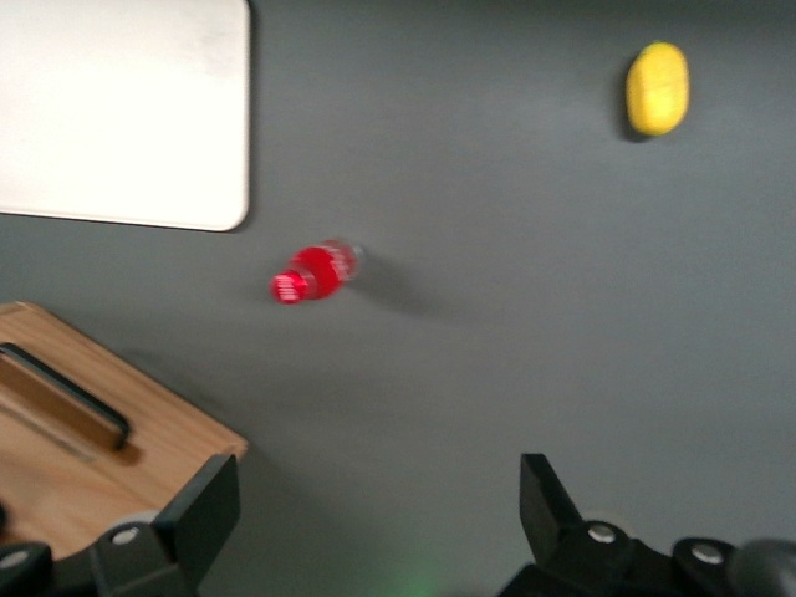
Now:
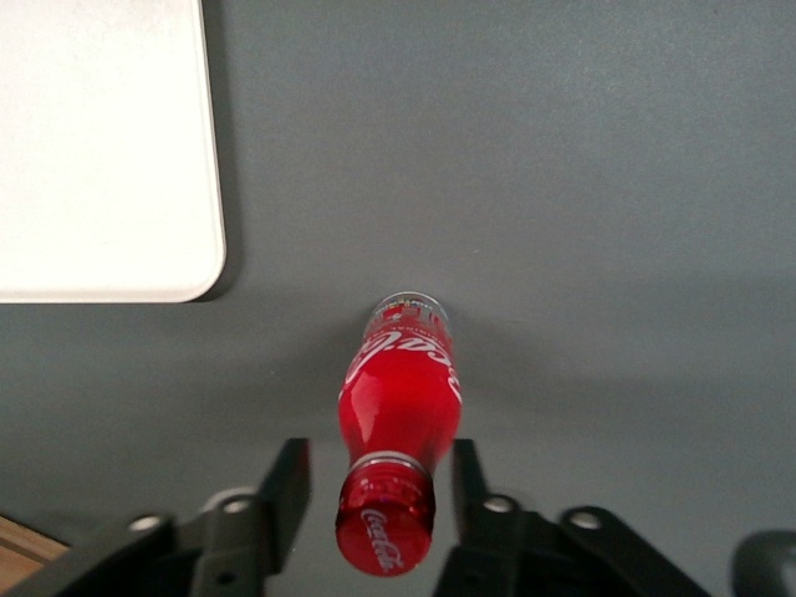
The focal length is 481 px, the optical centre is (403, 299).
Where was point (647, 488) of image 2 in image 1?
[467, 367]
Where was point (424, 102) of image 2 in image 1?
[356, 141]
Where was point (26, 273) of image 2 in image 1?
[141, 208]
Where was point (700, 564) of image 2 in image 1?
[498, 418]
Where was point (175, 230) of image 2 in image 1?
[223, 194]
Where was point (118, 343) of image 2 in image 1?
[184, 252]
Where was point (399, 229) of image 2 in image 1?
[339, 205]
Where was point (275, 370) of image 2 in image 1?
[266, 275]
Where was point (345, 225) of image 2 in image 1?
[311, 200]
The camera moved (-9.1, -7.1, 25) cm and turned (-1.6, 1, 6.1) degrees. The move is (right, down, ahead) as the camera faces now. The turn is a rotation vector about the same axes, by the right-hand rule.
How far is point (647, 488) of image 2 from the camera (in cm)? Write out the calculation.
In image 1: (467, 367)
Lens distortion: small
Corrected for the turn = (467, 367) rotated by (1.6, -1, -6.1) degrees = (464, 347)
Disparity in x = 464 - 647 = -183 px
Pixels from centre = 464 - 403 = 61 px
Depth = (focal length * move right - pixels from centre * move ahead) / disparity = (481 * (-9.1) - 61 * 25) / (-183) = (-4377.1 - 1525) / (-183) = -5902.1 / (-183) = 32.3 cm
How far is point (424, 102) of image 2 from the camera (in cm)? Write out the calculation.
In image 1: (356, 141)
Lens distortion: small
Corrected for the turn = (356, 141) rotated by (1.6, -1, -6.1) degrees = (330, 132)
Disparity in x = 330 - 424 = -94 px
Pixels from centre = 330 - 403 = -73 px
Depth = (focal length * move right - pixels from centre * move ahead) / disparity = (481 * (-9.1) - (-73) * 25) / (-94) = (-4377.1 - (-1825)) / (-94) = -2552.1 / (-94) = 27.1 cm
